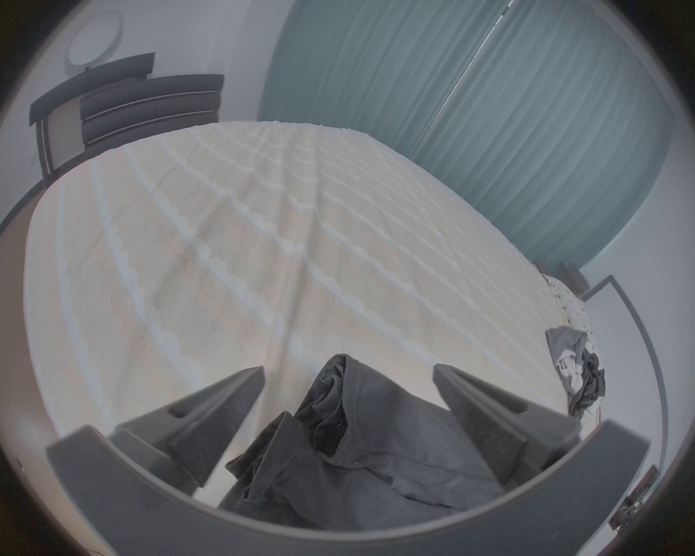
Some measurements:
The depth of point column 364, row 171 is 48.3 centimetres.
Between point column 504, row 278 and point column 302, row 169, the lens is nearest to point column 302, row 169.
The depth of point column 395, row 373 is 17.0 centimetres.
Seen from the camera, point column 348, row 172 lies at a depth of 42.8 centimetres.
Of point column 295, row 245 and point column 230, row 249, the one nearer the lens is point column 230, row 249.
